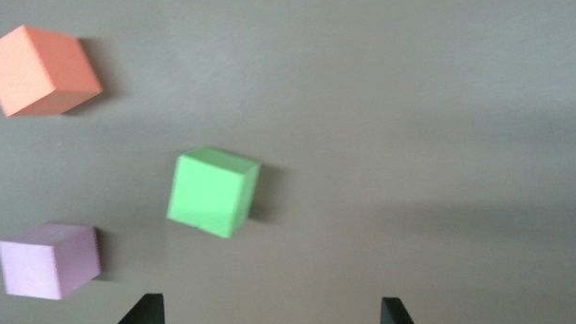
From the camera's view, the space between the purple block at [51, 258] and the green block at [213, 180] lies on which side of the green block at [213, 180], left or right?
=> left
Relative to the purple block at [51, 258], is steering to the right a move away from or toward it?
=> away from
From the camera's view, which way should the green block at [213, 180] be slid if it is meant to get closer to the red block at [41, 70] sideways: right or left?
=> left
